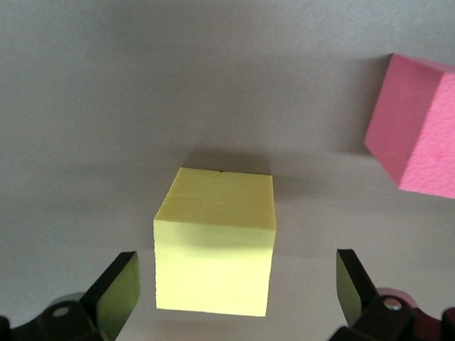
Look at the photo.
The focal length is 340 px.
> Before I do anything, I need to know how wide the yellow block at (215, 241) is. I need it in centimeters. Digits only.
6.1
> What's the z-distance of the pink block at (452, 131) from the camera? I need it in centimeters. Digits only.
15.3
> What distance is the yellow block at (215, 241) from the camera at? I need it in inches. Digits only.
6.7
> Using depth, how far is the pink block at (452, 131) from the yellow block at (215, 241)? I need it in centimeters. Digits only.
12.6
